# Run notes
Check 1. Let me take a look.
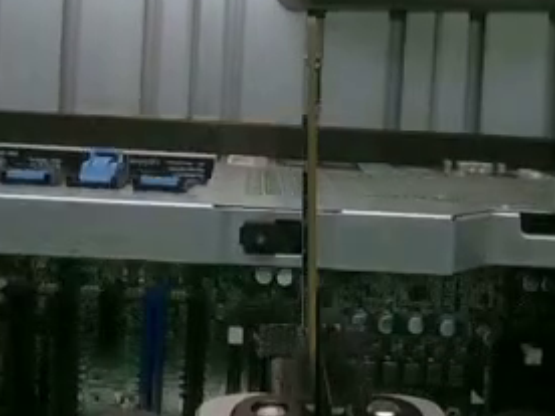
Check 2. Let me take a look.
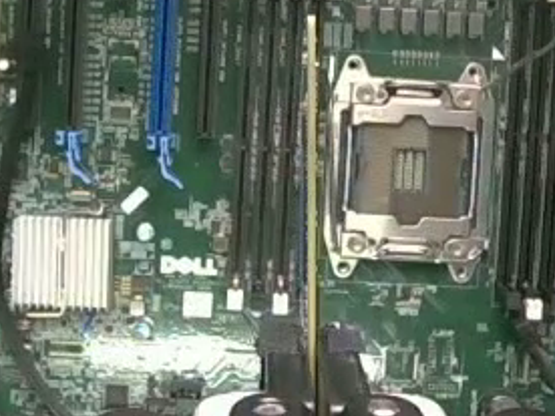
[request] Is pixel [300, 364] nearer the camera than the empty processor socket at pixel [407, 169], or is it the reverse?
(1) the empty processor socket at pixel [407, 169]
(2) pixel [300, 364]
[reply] 2
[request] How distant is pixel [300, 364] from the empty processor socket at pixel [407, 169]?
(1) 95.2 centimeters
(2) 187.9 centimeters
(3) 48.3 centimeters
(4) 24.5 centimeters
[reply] 4
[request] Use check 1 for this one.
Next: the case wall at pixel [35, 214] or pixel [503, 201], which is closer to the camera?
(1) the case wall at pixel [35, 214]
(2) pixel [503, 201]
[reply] 1
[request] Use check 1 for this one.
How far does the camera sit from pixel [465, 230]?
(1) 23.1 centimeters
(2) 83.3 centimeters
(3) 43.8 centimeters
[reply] 1
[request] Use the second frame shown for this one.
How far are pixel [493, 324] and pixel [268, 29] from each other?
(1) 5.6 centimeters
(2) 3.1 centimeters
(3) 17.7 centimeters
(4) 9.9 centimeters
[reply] 3
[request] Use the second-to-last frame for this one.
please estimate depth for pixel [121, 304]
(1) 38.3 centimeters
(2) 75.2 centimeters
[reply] 1
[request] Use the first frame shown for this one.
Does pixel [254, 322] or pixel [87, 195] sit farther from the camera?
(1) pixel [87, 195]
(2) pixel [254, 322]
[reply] 2
